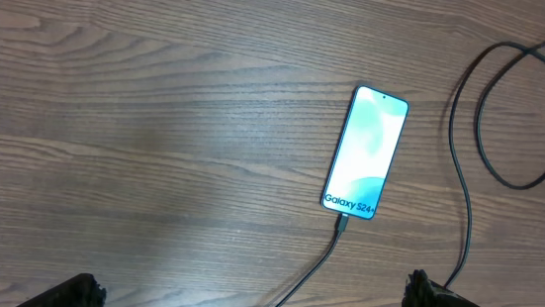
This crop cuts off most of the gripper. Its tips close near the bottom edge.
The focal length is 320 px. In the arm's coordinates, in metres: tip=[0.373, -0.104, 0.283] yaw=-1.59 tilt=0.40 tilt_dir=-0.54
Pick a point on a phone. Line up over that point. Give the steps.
Phone: at (378, 112)
Spot straight below the gripper: (204, 180)
Error right in the image ≈ 0.212 m
Error up in the image ≈ 0.083 m
Image right, in the arm's axes = (cos(yaw), sin(yaw)) = (cos(-1.59), sin(-1.59)) = (-0.019, -1.000)
Image up, in the arm's axes = (-sin(yaw), cos(yaw)) = (1.000, -0.019)
Move = error right × image right + error up × image up = 0.212 × (-0.019, -1.000) + 0.083 × (1.000, -0.019) = (0.079, -0.214) m
Target = tip + move = (0.373, -0.104) + (0.079, -0.214) = (0.452, -0.318) m
Distance to move = √(0.079² + (-0.214)²) = 0.228 m
Lined up to begin with (within 0.02 m)? 0.228 ≥ 0.02, so no
